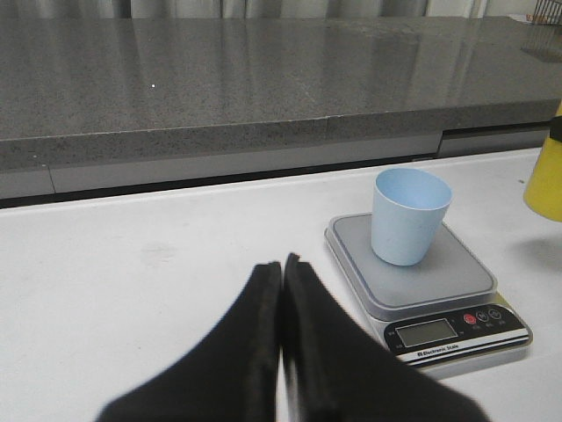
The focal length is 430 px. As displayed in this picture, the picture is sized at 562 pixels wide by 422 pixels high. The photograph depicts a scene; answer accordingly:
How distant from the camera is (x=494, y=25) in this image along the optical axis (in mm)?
1187

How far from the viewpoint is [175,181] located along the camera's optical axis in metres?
0.613

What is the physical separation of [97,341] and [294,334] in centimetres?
36.4

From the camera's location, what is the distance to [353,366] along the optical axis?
69 millimetres

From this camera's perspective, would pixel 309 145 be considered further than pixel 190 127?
Yes

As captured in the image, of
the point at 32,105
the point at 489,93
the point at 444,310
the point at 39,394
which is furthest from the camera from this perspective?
the point at 489,93

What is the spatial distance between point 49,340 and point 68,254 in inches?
4.68

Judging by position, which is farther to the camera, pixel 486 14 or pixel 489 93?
pixel 486 14

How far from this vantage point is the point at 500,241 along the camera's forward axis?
0.548 metres

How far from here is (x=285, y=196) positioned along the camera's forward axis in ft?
2.007

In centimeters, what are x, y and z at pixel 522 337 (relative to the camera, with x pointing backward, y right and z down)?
(-40.7, 22.6, 13.6)

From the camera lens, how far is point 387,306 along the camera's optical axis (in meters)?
0.406

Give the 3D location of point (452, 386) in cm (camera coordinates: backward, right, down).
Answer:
(-38.0, 15.0, 17.0)

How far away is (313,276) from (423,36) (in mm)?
1068

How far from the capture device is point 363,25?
3.646 ft

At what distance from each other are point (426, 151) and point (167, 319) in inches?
19.88

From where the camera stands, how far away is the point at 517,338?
0.405m

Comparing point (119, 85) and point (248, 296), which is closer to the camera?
point (248, 296)

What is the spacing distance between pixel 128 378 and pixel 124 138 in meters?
0.293

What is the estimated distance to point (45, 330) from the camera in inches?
15.96

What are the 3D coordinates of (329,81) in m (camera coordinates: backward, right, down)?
(-0.738, 0.082, -0.189)

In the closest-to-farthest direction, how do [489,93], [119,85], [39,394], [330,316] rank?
[330,316] < [39,394] < [119,85] < [489,93]

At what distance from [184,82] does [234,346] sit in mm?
669
